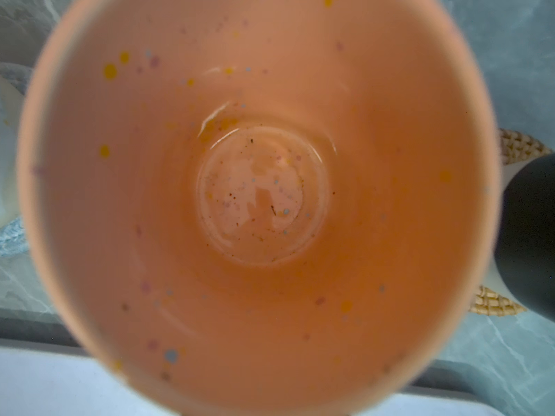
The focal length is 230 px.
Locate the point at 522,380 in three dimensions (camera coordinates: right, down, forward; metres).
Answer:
(0.155, 0.102, 0.160)

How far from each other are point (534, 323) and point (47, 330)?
0.304 metres

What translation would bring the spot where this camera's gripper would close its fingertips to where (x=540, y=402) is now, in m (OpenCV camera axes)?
(0.172, 0.067, 0.066)

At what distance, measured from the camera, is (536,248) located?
9.7cm

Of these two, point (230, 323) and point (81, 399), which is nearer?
point (230, 323)

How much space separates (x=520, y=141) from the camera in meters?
0.150

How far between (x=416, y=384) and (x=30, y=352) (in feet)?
0.767

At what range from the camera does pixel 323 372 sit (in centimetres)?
5.4

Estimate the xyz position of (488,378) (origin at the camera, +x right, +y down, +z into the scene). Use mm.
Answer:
(133, 101, 158)

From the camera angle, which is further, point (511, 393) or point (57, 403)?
point (511, 393)

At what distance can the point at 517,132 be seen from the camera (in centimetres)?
15.1

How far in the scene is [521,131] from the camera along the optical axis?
157 millimetres

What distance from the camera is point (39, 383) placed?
13.5 centimetres

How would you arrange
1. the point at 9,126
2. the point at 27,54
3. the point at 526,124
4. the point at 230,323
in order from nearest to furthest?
1. the point at 230,323
2. the point at 9,126
3. the point at 27,54
4. the point at 526,124

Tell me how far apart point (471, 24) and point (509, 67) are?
0.115ft

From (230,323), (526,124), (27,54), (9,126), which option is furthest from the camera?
(526,124)

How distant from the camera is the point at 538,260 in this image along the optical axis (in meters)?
0.097

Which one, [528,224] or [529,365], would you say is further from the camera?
[529,365]

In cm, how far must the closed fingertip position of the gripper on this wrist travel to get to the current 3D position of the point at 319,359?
4.3

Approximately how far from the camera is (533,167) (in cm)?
11.1

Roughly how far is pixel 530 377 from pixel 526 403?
0.051ft

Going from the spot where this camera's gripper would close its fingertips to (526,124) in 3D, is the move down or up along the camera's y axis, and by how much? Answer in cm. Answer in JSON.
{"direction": "up", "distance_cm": 9.8}

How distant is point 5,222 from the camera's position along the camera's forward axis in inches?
4.44

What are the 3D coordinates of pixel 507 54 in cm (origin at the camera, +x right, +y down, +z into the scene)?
(14.7, -9.2, 15.5)

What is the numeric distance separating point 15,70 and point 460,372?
323 millimetres

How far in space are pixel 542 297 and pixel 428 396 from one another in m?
0.085

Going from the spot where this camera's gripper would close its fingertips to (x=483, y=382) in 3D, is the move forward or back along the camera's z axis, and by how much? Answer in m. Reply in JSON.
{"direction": "forward", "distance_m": 0.063}
